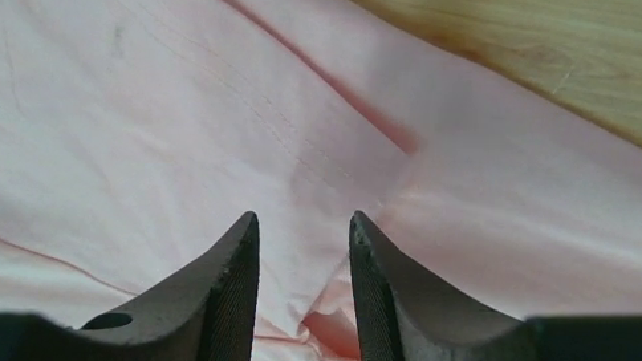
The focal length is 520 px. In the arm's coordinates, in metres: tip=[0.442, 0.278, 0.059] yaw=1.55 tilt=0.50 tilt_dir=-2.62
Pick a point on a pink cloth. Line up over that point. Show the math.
Pink cloth: at (116, 81)
Going straight down, the gripper lands at: (331, 171)
Error right in the image ≈ -0.080 m
Error up in the image ≈ 0.026 m
Image right, in the arm's axes = (cos(yaw), sin(yaw)) = (cos(1.55), sin(1.55)) = (0.021, 1.000)
Image up, in the arm's axes = (-sin(yaw), cos(yaw)) = (-1.000, 0.021)
Move = error right × image right + error up × image up = -0.080 × (0.021, 1.000) + 0.026 × (-1.000, 0.021) = (-0.028, -0.079) m
Goal = tip + move = (0.442, 0.278) + (-0.028, -0.079) = (0.414, 0.199) m
Length of the move = √((-0.028)² + (-0.079)²) = 0.084 m
Lined up to begin with (within 0.02 m)? 0.084 ≥ 0.02, so no
